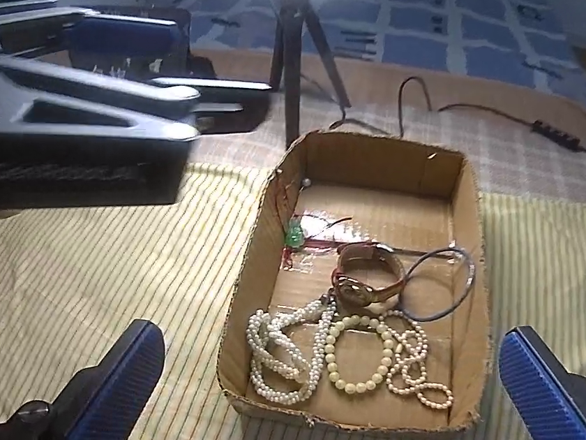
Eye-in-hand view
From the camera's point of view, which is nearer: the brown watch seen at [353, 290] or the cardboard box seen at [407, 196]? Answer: brown watch
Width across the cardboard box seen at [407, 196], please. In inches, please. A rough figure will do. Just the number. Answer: 7
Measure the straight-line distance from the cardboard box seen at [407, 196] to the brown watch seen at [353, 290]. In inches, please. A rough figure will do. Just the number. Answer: 5
